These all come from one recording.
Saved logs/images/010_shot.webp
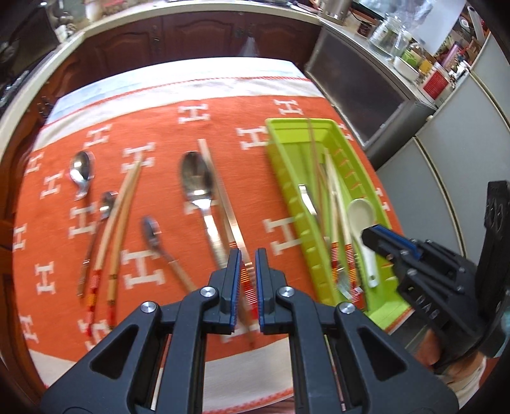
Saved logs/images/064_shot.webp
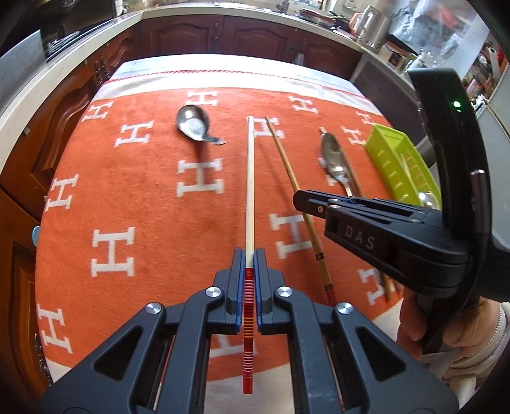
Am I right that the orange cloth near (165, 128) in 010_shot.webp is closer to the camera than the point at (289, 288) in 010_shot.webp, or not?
no
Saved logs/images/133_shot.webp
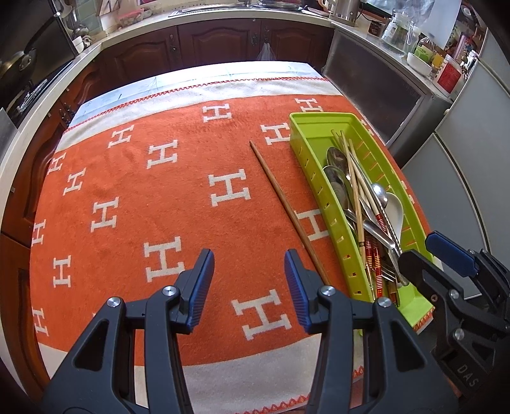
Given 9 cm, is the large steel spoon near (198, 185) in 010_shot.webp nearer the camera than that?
no
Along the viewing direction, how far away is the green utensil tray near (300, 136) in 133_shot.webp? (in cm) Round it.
The camera is 23 cm from the green utensil tray near (300, 136) in 133_shot.webp.
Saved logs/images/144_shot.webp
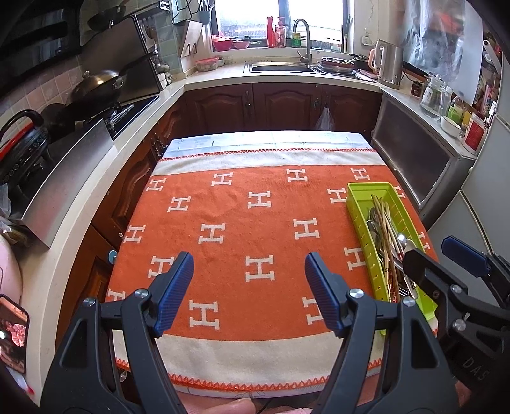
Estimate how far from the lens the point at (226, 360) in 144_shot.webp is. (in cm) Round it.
Approximately 21 cm.
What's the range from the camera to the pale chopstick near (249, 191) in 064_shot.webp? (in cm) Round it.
15 cm.
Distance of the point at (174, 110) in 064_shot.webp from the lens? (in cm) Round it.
Approximately 24 cm.
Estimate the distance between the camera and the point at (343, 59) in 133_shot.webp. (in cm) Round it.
Somewhere near 68 cm.
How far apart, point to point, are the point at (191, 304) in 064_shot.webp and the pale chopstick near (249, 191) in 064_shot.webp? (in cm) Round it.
roughly 9 cm
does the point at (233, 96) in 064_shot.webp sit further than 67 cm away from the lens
no
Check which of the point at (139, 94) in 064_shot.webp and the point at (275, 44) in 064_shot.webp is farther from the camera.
The point at (275, 44) in 064_shot.webp is the more distant one.
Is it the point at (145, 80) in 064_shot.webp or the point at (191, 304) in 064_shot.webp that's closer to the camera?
The point at (191, 304) in 064_shot.webp is in front.
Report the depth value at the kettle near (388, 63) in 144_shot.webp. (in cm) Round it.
About 74 cm from the camera.
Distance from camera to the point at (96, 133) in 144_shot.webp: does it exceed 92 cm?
no
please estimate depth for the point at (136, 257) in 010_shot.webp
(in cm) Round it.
Its depth is about 19 cm.
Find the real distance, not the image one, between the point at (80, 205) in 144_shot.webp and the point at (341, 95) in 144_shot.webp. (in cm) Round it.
Close to 119 cm.
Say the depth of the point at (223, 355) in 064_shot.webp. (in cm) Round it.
About 12 cm.
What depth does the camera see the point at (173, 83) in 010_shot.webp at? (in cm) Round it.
32 cm, roughly.
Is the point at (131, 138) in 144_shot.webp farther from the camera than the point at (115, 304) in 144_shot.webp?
yes
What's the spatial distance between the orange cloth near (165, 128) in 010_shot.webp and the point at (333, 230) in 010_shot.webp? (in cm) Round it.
My estimate is 28 cm.
